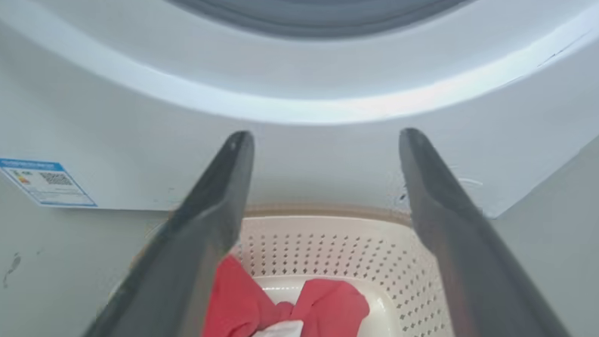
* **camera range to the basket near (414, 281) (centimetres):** 41.4
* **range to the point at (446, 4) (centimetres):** 24.0
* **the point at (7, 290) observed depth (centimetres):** 47.7
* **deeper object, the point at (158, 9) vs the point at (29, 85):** point at (29, 85)
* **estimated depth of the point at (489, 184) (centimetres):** 42.4
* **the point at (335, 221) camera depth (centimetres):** 38.7
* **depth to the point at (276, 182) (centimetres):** 42.5
